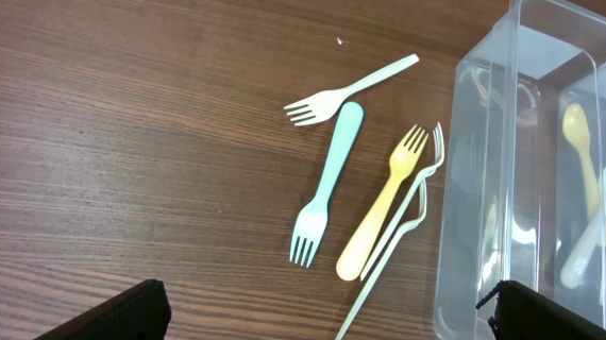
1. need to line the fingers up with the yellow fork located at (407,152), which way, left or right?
Right.
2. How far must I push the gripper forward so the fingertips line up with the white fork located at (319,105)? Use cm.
Roughly 24.7 centimeters.
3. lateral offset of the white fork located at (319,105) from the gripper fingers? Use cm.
1.2 centimeters to the left.
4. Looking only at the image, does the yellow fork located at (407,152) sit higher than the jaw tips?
Yes.
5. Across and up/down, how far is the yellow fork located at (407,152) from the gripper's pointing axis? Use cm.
7.3 centimeters to the right, 5.5 centimeters down.
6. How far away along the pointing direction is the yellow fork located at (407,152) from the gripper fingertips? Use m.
Roughly 0.238 meters.
